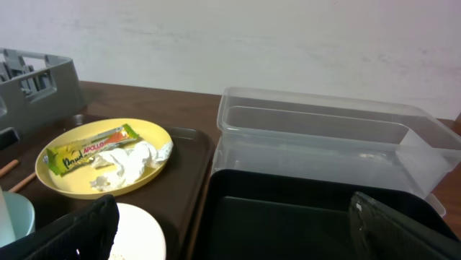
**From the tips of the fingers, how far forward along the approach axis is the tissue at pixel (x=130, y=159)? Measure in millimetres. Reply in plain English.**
The remaining forward travel before the fingers are even with the tissue at pixel (x=130, y=159) is 218 mm.

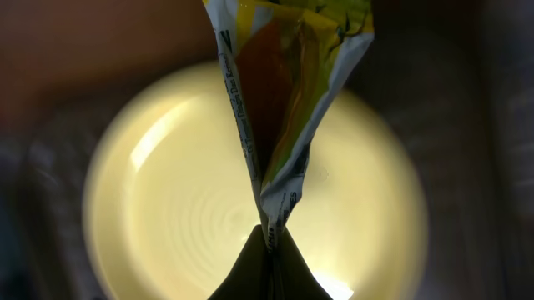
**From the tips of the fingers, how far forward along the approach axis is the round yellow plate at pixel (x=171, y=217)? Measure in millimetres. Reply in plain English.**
The remaining forward travel before the fingers are even with the round yellow plate at pixel (x=171, y=217) is 59 mm.

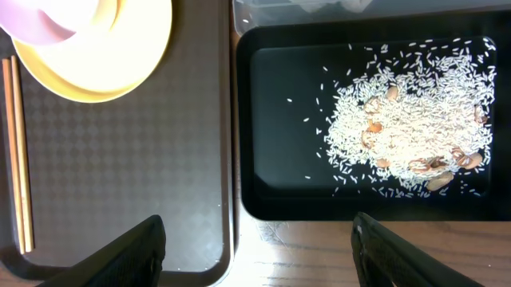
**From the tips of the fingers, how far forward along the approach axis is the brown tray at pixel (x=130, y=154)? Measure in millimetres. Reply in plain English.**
The remaining forward travel before the fingers are even with the brown tray at pixel (x=130, y=154) is 198 mm.

